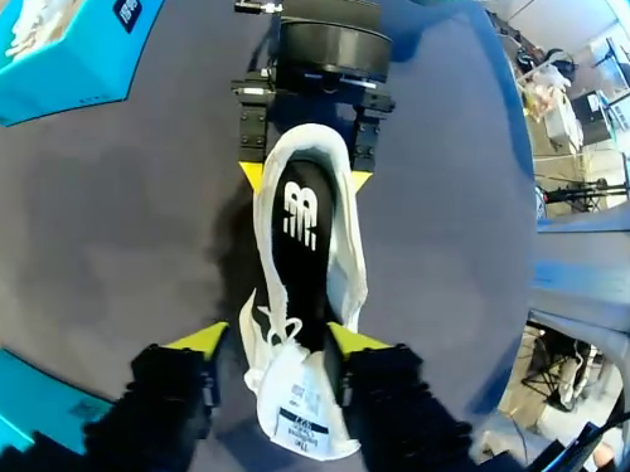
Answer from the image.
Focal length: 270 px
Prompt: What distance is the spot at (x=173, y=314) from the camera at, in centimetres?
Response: About 25.2 centimetres.

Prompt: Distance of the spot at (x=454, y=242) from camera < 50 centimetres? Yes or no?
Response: Yes.

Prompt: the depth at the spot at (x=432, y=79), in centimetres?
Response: About 30.8 centimetres.

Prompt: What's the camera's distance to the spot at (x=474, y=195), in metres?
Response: About 0.318 metres.

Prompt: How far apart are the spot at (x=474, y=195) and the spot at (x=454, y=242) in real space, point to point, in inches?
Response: About 2.9 inches.

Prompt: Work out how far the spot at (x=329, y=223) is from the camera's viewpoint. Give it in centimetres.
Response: About 23.9 centimetres.

